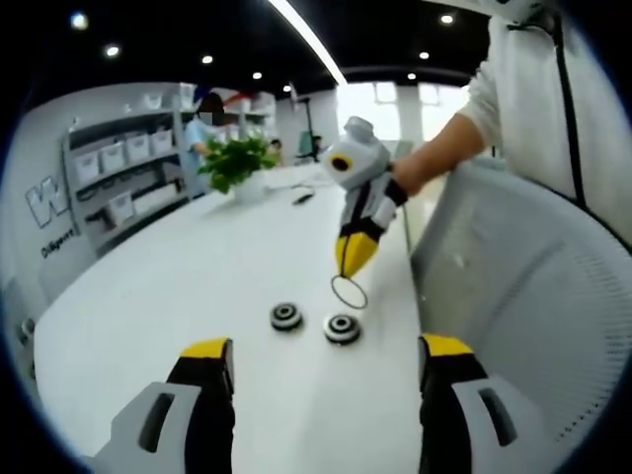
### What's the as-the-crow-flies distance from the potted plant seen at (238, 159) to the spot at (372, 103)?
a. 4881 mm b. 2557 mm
a.

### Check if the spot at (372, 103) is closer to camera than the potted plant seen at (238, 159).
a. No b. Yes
a.

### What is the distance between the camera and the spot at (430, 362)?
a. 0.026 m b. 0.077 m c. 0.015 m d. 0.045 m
b.

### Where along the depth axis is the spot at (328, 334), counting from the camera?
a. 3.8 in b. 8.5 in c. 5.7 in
b.

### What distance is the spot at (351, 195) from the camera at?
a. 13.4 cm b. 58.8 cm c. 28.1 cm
c.

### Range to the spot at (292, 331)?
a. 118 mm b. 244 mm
b.

